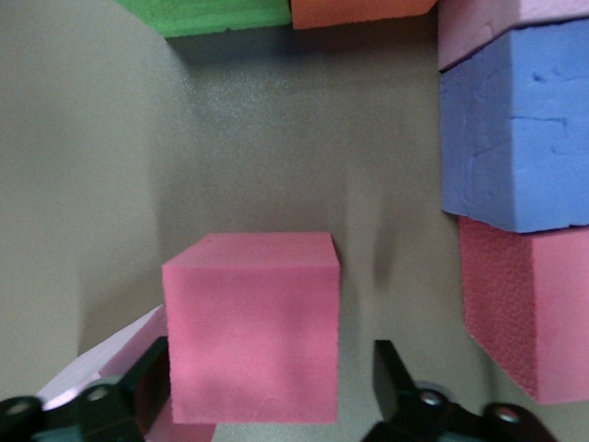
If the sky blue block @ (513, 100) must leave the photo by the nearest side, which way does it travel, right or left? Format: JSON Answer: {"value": "right"}
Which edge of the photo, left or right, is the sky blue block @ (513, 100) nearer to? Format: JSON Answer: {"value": "right"}
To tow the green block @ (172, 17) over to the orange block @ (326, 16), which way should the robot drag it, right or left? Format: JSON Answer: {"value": "right"}
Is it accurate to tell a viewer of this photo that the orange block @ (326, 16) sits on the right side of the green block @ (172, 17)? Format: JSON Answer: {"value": "yes"}
